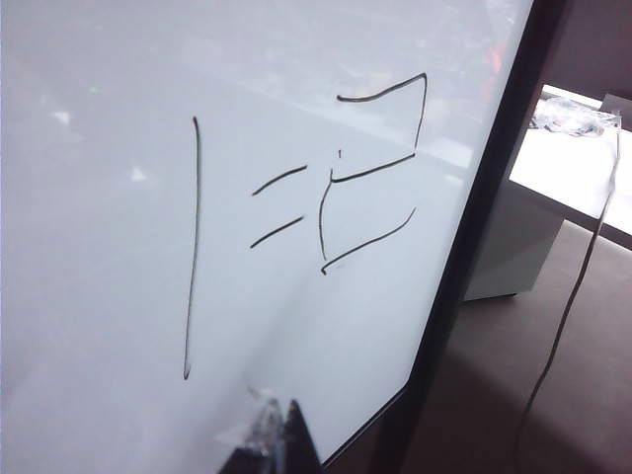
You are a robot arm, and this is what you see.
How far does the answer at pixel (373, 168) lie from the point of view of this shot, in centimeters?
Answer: 25.3
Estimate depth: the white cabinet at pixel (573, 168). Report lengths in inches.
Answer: 36.2
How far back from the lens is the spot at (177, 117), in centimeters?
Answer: 14.9
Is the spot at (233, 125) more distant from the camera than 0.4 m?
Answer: No
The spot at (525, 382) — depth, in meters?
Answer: 1.424
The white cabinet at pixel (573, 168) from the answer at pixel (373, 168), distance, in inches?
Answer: 32.5
